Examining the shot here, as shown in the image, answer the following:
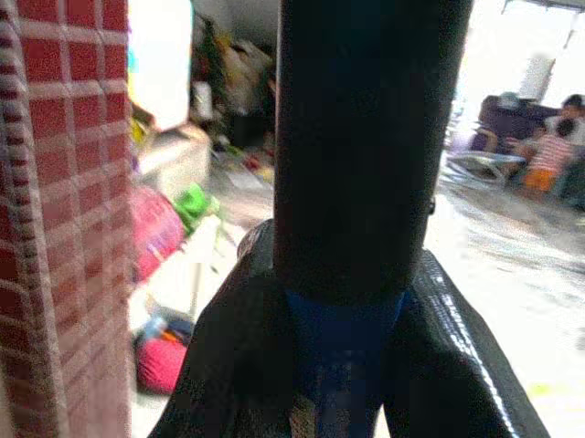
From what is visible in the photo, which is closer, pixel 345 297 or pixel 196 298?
pixel 345 297

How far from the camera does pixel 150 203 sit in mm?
831

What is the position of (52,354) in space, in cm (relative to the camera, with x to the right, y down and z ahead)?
(-27.6, 16.3, 43.2)

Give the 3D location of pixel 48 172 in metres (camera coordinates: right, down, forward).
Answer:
(-0.231, -0.041, 0.356)

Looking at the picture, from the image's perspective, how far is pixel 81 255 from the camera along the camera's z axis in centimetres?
44.0

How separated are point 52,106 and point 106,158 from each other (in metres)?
0.105

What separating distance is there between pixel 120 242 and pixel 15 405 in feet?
0.778

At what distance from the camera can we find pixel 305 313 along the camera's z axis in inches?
2.40

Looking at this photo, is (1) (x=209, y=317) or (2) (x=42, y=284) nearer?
(1) (x=209, y=317)

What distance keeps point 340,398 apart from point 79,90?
0.403 meters

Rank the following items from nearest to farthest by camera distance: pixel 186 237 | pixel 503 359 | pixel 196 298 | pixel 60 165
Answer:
1. pixel 503 359
2. pixel 60 165
3. pixel 186 237
4. pixel 196 298

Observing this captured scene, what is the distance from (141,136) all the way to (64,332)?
606mm

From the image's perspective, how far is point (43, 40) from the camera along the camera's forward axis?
31.3 centimetres

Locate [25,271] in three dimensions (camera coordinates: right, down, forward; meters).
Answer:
(-0.262, 0.057, 0.367)

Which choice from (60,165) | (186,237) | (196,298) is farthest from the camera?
(196,298)

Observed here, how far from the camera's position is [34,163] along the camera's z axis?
13.22 inches

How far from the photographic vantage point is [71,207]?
1.318 feet

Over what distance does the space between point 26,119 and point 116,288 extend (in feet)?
0.969

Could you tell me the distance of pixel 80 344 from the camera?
0.486 meters

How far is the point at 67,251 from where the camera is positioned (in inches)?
16.20

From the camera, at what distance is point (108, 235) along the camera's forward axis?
48.4 cm

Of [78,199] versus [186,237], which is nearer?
[78,199]

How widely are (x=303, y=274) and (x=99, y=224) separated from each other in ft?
1.523
